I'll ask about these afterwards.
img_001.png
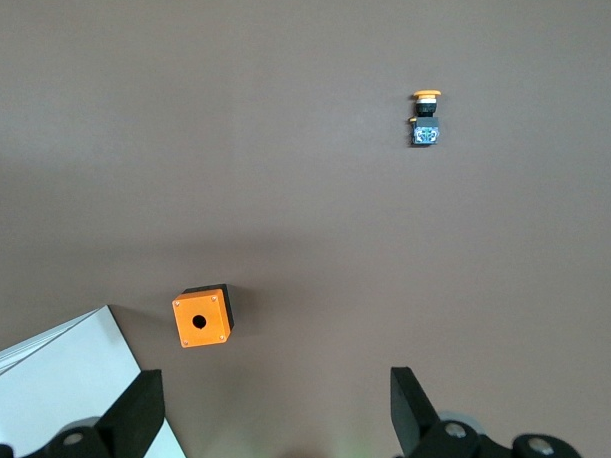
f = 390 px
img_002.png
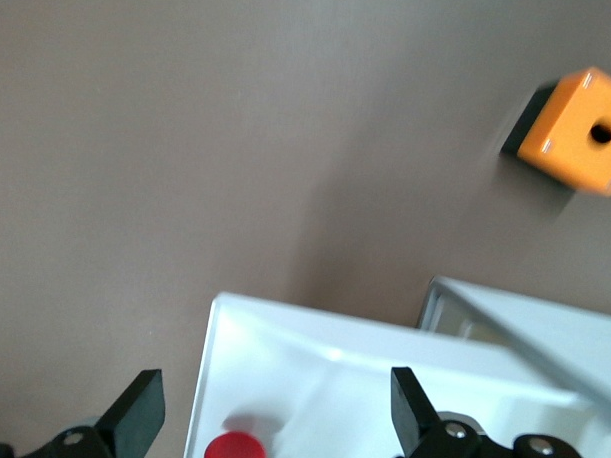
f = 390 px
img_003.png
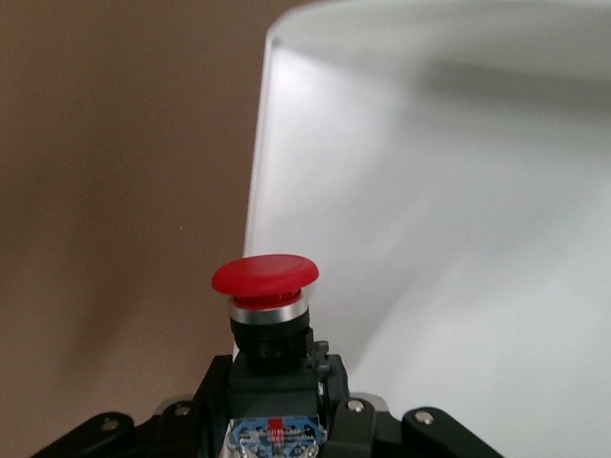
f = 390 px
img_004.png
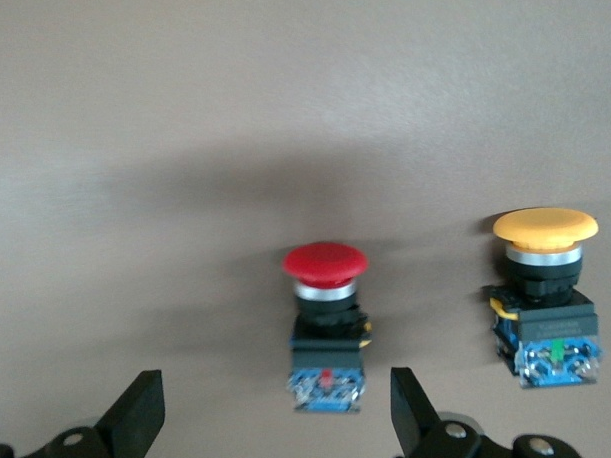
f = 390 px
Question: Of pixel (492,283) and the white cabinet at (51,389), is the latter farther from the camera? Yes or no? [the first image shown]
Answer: no

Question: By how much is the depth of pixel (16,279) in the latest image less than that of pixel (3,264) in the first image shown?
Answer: 444 mm

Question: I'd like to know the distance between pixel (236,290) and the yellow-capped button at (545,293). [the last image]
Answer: 144 mm

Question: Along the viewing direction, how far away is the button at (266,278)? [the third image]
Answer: 139 mm

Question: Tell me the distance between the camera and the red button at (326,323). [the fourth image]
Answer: 176 mm

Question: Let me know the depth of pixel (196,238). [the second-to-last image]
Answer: 330 mm

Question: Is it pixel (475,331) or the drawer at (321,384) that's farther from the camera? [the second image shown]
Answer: pixel (475,331)

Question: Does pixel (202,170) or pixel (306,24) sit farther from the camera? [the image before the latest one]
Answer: pixel (202,170)

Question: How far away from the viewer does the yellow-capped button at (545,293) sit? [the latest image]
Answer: 164 mm

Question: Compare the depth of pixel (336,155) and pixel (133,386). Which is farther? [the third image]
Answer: pixel (133,386)

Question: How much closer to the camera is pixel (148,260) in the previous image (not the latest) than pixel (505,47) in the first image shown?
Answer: 242 mm

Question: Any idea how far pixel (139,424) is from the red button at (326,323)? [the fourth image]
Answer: 85 mm

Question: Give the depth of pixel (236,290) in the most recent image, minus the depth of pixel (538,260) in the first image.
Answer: -420 mm

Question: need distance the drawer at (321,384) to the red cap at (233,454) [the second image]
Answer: 69 mm

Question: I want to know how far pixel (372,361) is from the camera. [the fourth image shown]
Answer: 206 mm

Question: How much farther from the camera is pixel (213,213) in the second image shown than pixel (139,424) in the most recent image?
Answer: 253 mm

